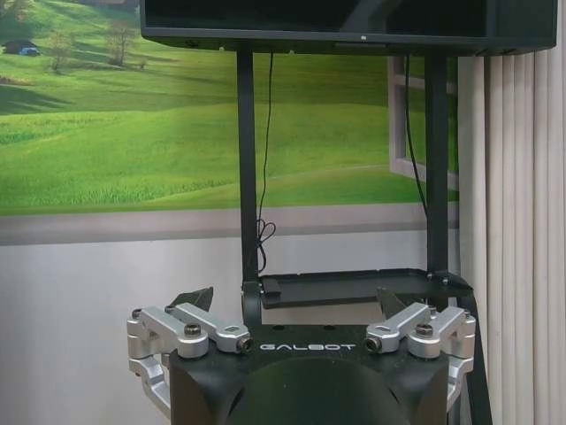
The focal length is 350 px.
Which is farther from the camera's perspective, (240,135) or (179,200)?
(179,200)

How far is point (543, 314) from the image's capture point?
95.0 centimetres

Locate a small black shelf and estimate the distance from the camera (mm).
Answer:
(355, 285), 848 mm

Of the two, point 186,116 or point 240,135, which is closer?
point 240,135

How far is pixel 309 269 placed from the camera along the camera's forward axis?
1.04 metres

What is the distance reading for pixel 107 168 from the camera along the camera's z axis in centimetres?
98.3

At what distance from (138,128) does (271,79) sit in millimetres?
404

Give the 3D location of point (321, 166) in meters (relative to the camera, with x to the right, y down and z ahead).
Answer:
(0.126, -0.144, 1.029)

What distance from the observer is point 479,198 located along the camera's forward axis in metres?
0.93

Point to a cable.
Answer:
(264, 177)

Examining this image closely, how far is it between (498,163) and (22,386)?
1477mm

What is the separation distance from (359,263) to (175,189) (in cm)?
58.9

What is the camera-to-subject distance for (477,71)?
0.93 m

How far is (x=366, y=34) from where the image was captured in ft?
2.56

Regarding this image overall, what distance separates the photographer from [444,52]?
2.798 ft

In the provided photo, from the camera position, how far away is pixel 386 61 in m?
1.03

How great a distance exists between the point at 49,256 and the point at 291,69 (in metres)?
0.88

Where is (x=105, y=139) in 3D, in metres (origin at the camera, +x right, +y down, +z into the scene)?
(-0.492, -0.216, 0.979)
